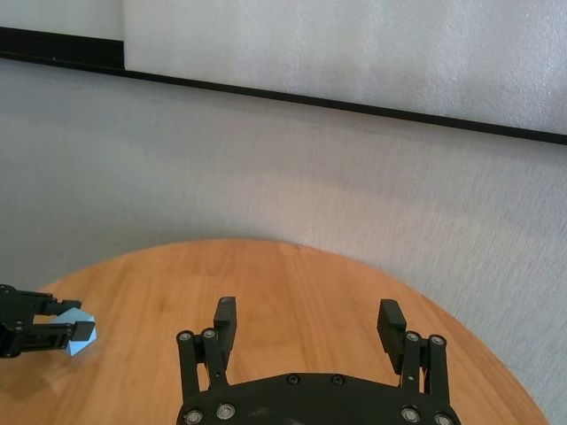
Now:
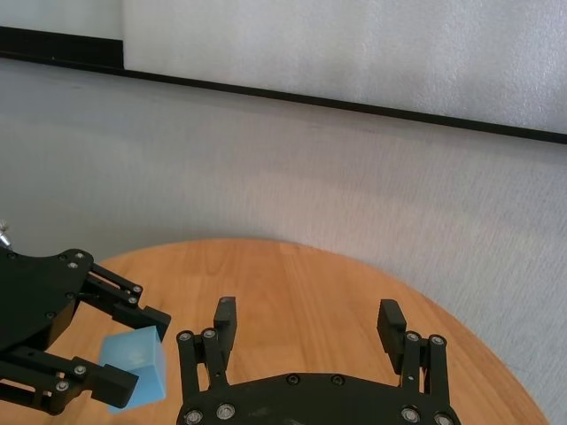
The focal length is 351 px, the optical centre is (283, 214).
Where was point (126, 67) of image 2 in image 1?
[126, 68]
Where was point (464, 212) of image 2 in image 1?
[464, 213]
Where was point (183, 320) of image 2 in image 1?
[184, 321]
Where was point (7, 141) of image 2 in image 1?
[7, 141]
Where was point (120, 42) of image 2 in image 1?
[121, 42]
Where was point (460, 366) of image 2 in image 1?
[460, 366]
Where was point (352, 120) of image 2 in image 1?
[352, 121]
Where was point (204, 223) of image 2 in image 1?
[204, 224]
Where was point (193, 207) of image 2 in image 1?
[193, 208]
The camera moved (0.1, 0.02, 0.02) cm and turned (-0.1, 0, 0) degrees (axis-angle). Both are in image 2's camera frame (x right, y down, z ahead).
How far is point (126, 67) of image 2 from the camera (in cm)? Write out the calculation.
Match in image 1: (126, 68)
Lens distortion: small
Without the rotation = (126, 68) rotated by (0.1, 0, 0) degrees = (126, 67)
Shift in x = 126 − 126 = 0 px, too small to triangulate
Depth by eye ≈ 57.1 cm
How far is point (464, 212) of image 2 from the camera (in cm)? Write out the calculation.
Match in image 1: (464, 213)
Lens distortion: small
Without the rotation = (464, 213) rotated by (0.1, 0, 0) degrees = (464, 212)
Shift in x = 464 − 464 = 0 px, too small to triangulate
Depth by eye ≈ 49.5 cm
